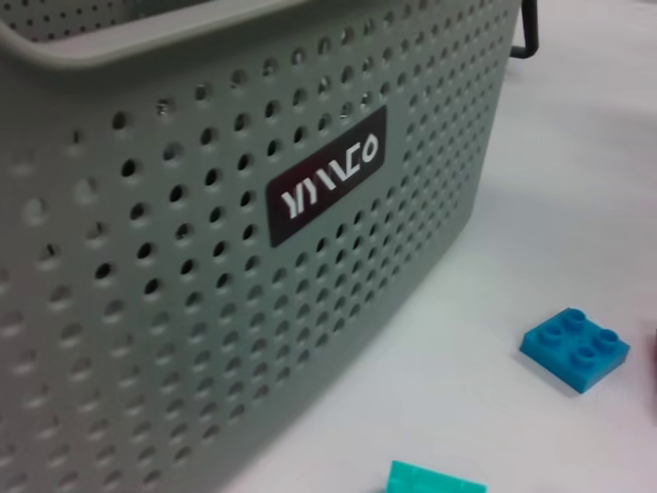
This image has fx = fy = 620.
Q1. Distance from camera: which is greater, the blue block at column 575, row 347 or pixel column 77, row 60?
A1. The blue block at column 575, row 347 sits farther back.

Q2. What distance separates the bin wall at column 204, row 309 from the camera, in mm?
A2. Close to 162 millimetres.

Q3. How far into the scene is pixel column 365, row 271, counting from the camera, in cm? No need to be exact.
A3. Around 23 centimetres.

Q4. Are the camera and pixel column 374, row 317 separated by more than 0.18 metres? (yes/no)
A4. yes

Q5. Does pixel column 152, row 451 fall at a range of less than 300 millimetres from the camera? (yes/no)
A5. yes

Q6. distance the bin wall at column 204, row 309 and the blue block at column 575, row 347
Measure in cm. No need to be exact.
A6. 17 centimetres or so.

